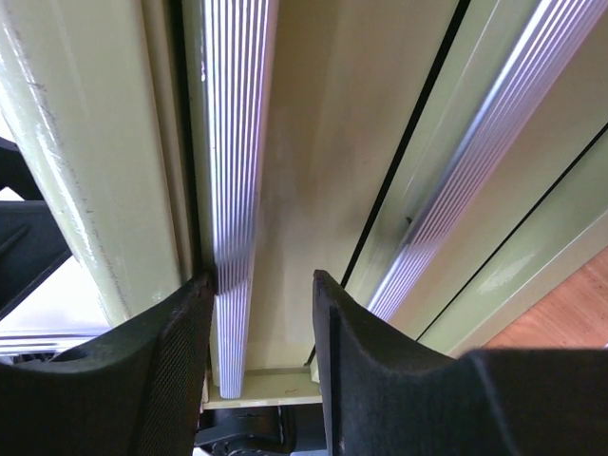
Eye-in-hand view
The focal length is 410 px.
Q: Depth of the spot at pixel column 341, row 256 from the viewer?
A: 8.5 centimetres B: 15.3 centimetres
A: B: 15.3 centimetres
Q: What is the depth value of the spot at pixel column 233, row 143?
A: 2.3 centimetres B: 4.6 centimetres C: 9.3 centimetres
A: C: 9.3 centimetres
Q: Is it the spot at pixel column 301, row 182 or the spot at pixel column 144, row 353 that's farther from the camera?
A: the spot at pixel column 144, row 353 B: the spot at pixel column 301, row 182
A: B: the spot at pixel column 301, row 182
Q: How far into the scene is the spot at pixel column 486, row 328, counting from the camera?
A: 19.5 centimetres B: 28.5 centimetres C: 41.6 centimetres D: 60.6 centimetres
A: A: 19.5 centimetres
